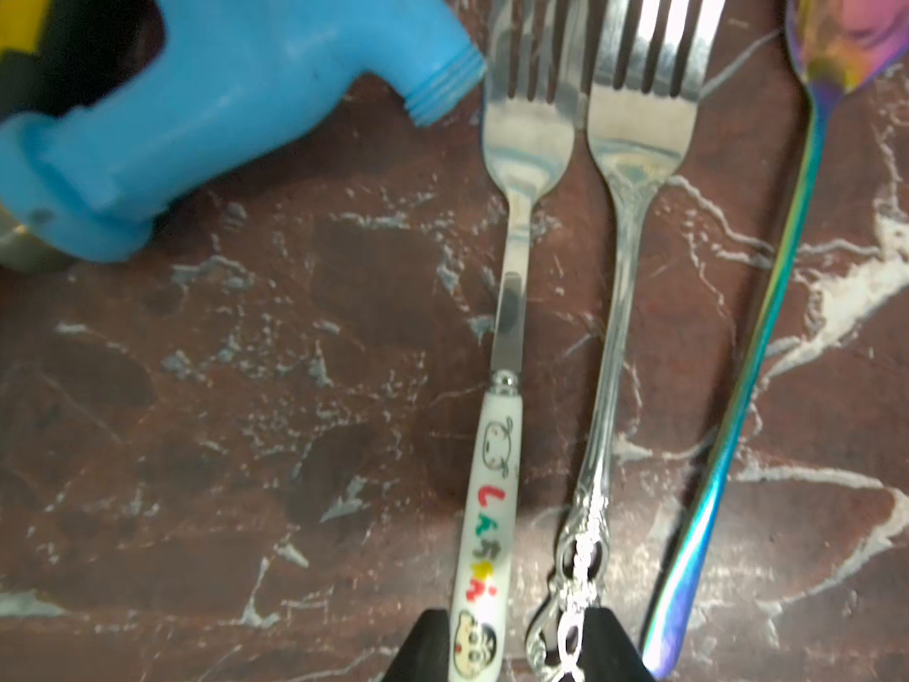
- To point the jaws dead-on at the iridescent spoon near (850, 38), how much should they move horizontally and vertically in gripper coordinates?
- 7.8 cm to the right, 11.0 cm up.
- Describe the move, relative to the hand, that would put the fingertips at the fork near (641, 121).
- 3.2 cm to the right, 9.4 cm up, 6.1 cm forward.
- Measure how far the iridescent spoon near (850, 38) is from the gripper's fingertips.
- 14.7 cm.
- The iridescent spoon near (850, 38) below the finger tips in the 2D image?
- No.
